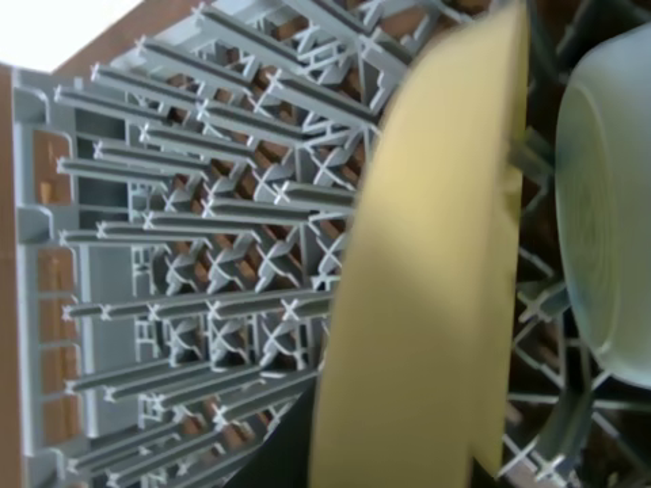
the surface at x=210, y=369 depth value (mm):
347
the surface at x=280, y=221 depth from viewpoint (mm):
276
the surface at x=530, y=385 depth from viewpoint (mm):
208
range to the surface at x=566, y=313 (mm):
198
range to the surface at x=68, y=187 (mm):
384
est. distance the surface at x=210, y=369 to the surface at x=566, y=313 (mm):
258
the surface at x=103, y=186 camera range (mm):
400
